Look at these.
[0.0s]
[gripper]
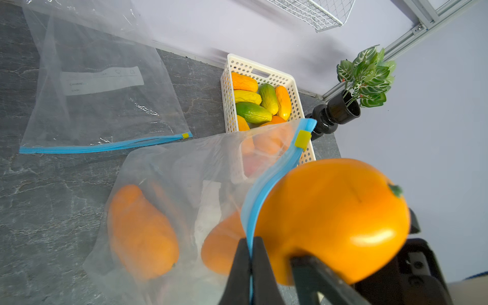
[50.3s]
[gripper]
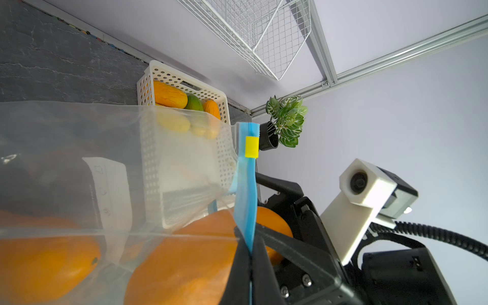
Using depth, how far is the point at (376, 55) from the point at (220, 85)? About 56.3 cm, straight-line.
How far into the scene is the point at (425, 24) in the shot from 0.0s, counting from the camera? 53.0 cm or so.
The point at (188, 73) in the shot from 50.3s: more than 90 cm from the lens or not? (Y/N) N
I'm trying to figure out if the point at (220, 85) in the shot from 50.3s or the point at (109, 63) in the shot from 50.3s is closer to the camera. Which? Pretty sure it's the point at (109, 63) in the shot from 50.3s.
